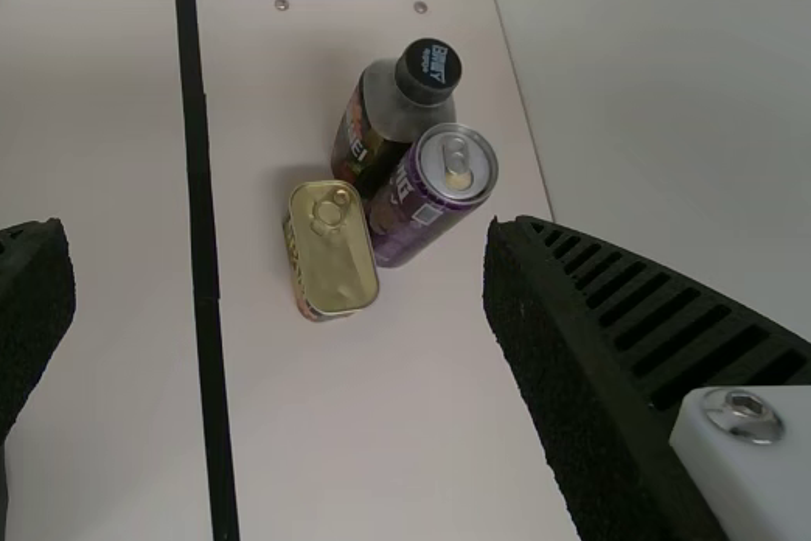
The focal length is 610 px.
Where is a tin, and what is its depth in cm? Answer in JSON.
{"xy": [333, 252], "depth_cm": 44.8}
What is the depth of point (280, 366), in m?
0.457
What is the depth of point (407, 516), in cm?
43.6
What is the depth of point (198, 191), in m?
0.493
